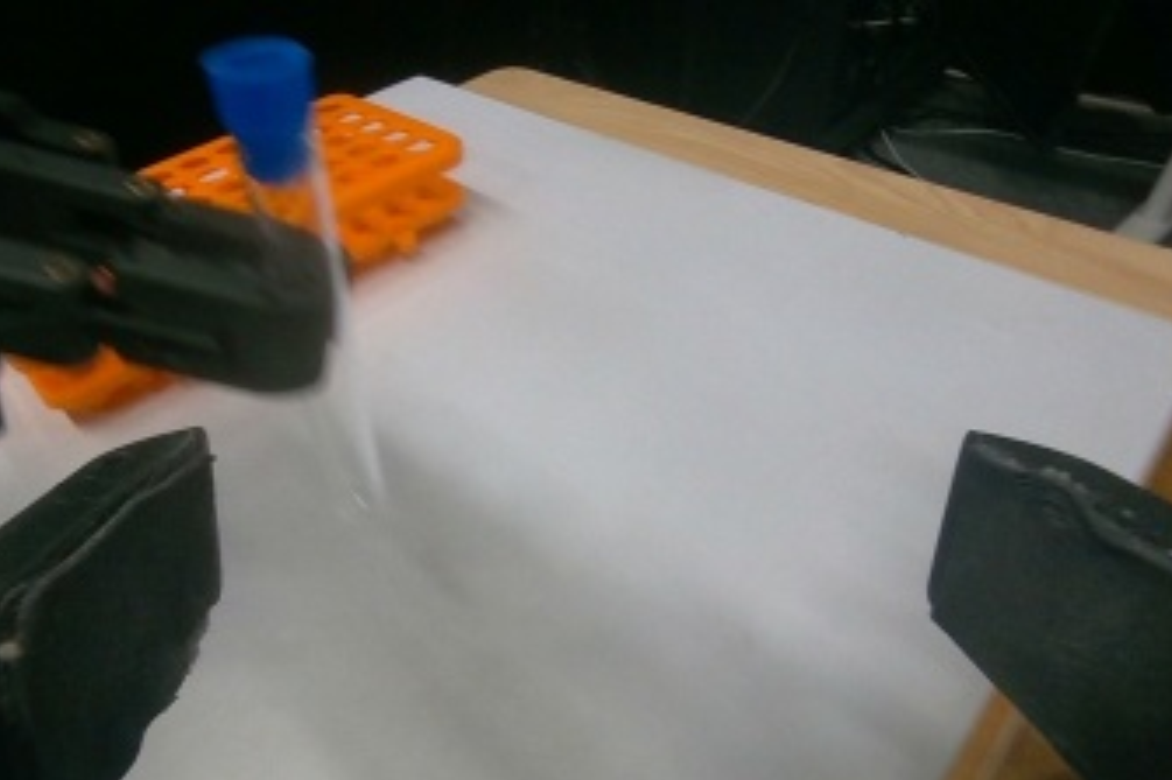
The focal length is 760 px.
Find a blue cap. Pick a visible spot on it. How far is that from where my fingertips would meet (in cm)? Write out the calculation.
Where the fingertips would meet: pixel (555, 463), depth ≈ 11.2 cm
Blue cap: pixel (257, 68), depth ≈ 12.0 cm
Ahead = object depth - fingertip depth = 12.0 - 11.2 = 0.8 cm
Right of the fingertips ≈ -4.7 cm
Down from the fingertips ≈ -6.2 cm
Distance = √(ahead² + right² + down²) = √(0.8² + (-4.7)² + (-6.2)²) = 7.8 cm
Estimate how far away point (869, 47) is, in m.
1.55
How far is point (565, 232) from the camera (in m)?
0.42
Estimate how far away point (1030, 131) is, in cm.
143.7
